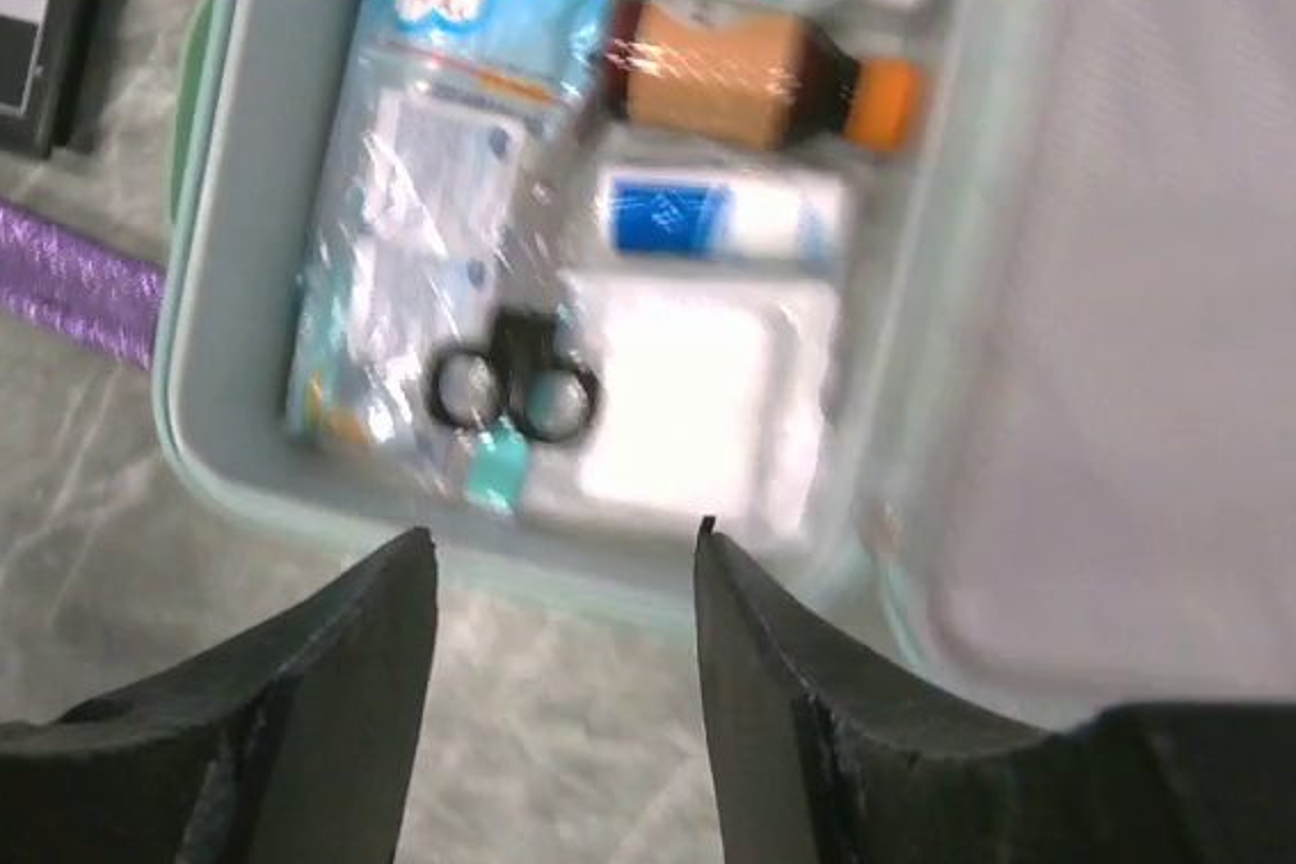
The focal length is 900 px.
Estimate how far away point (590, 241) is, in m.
0.324
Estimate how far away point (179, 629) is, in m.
0.379
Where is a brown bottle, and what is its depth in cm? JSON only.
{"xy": [753, 78], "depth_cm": 28.3}
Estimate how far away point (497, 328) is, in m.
0.319
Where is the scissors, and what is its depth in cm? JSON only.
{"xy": [520, 362], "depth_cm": 32.0}
